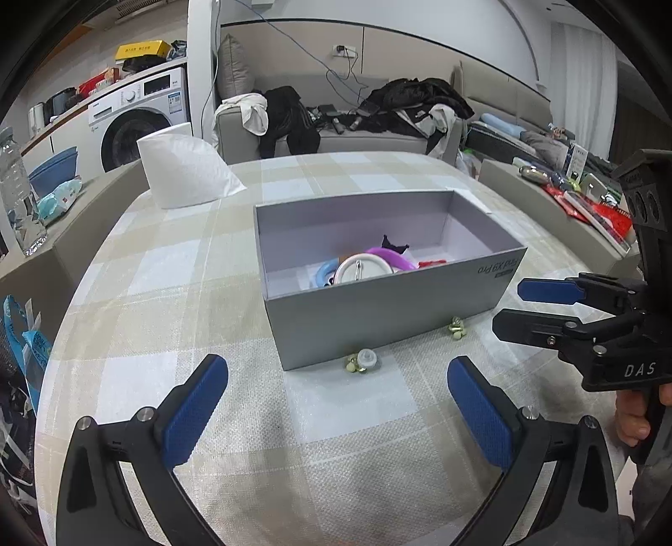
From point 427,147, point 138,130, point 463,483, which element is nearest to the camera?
point 463,483

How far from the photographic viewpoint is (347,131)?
3.774 feet

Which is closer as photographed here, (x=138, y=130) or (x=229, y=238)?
(x=229, y=238)

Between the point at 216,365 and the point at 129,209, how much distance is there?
0.426 meters

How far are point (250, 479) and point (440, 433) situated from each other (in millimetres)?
108

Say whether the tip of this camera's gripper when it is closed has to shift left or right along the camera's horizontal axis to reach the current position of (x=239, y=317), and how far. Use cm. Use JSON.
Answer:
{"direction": "left", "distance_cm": 7.1}

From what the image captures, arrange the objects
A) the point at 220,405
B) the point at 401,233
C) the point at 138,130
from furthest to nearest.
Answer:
the point at 138,130
the point at 401,233
the point at 220,405

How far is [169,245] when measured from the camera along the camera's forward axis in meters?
0.250

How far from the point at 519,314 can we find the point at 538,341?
18mm

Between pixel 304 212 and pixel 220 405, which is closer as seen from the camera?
pixel 220 405

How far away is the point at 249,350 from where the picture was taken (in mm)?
162

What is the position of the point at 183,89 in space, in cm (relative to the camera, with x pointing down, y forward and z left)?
(-99.3, 84.1, 76.2)

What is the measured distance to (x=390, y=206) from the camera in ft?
0.683

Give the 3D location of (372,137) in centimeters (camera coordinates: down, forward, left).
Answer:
(-74.2, 113.0, -18.6)

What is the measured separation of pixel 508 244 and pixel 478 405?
0.476ft

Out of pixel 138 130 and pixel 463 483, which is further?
pixel 138 130

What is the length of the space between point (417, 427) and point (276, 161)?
1.668 feet

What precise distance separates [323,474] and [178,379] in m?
0.108

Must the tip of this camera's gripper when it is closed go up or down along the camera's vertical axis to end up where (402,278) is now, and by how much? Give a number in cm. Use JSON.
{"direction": "up", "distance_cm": 3.9}

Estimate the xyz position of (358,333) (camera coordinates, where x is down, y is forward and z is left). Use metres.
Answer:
(0.026, 0.146, -0.013)

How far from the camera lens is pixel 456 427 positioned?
0.406 ft

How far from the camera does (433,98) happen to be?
1.126 m

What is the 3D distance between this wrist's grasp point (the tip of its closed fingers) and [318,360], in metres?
0.027

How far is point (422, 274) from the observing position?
0.129 metres

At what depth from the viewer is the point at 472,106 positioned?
5.323 feet

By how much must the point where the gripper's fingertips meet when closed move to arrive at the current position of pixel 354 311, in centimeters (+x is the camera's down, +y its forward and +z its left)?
(-2.2, 0.1, -1.0)

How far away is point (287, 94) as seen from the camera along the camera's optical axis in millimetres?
1097
